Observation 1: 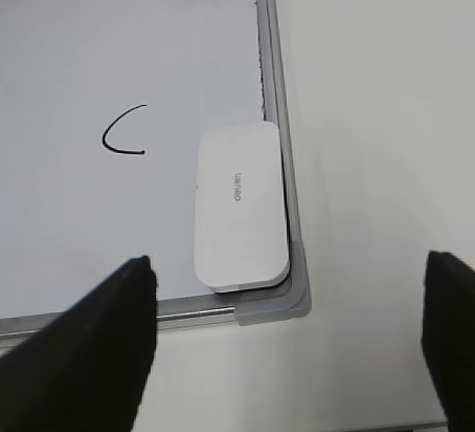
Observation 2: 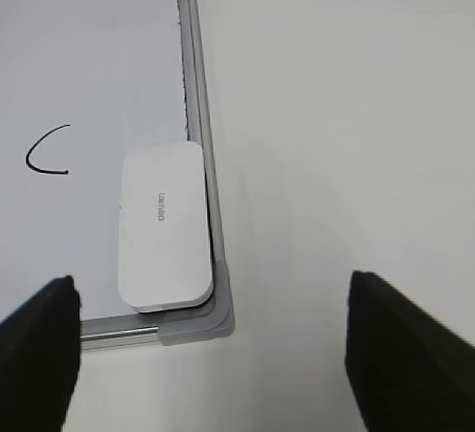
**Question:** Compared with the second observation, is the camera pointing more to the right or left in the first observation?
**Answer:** left

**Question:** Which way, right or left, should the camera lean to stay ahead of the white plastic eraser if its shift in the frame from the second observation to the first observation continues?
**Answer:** right

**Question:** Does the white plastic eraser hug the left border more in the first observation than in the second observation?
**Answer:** no

